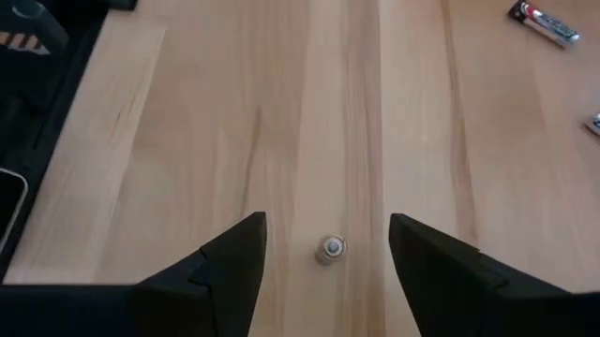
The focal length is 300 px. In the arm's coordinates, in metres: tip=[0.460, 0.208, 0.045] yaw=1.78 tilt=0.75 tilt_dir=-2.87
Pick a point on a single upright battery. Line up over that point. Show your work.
Single upright battery: at (330, 248)
Spot straight below the gripper: (329, 241)
Offset right in the image ≈ 0.000 m
Offset up in the image ≈ -0.003 m
Image right, in the arm's axes = (cos(yaw), sin(yaw)) = (cos(1.78), sin(1.78)) = (-0.208, 0.978)
Image up, in the arm's axes = (-sin(yaw), cos(yaw)) = (-0.978, -0.208)
Move = offset right · image right + offset up · image up = 0.000 · (-0.208, 0.978) + (-0.003) · (-0.978, -0.208) = (0.003, 0.001) m
Target = tip + move = (0.460, 0.208) + (0.003, 0.001) = (0.463, 0.209) m
Distance to move = √(0.003² + 0.001²) = 0.003 m
Lined up before the move (within 0.02 m)? 0.003 < 0.02, so yes
